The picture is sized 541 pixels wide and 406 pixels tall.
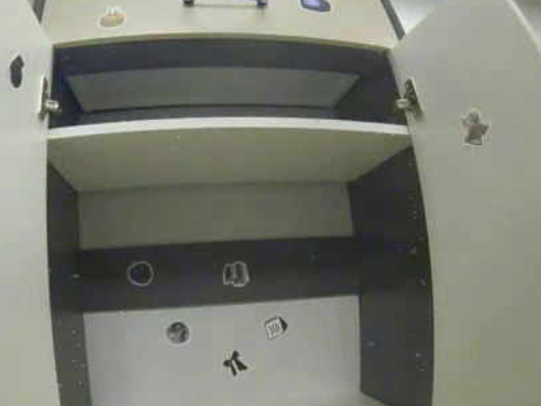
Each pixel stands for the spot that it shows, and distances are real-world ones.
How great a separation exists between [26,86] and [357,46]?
1.396 feet

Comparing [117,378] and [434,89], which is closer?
[434,89]

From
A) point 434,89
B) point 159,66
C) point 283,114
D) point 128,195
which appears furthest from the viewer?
point 283,114

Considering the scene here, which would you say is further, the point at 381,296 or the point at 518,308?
the point at 381,296

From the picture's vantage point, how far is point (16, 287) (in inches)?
11.86

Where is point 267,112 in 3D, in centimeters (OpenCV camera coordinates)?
(0.0, -18.7, 76.5)

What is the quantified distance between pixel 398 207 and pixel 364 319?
9.14 inches

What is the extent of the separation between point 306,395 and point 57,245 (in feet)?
1.623

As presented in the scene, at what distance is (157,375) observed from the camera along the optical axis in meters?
0.608

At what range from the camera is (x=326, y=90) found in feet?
2.338

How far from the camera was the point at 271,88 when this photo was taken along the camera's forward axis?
0.692 meters

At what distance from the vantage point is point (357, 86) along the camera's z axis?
0.676 m

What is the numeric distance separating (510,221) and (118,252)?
550 millimetres

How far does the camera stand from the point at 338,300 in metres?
0.721

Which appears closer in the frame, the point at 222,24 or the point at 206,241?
the point at 222,24

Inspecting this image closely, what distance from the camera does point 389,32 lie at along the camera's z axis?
1.892 ft

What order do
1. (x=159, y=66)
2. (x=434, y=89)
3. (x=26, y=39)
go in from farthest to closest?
(x=159, y=66), (x=434, y=89), (x=26, y=39)

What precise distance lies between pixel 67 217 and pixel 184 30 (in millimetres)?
331

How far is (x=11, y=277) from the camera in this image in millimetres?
291

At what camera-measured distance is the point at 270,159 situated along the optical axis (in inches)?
24.06

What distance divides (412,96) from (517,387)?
39.9 cm

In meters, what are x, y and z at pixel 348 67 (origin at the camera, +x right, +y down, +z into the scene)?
(0.125, -0.240, 0.630)

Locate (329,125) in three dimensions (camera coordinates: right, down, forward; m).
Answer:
(0.074, -0.109, 0.518)
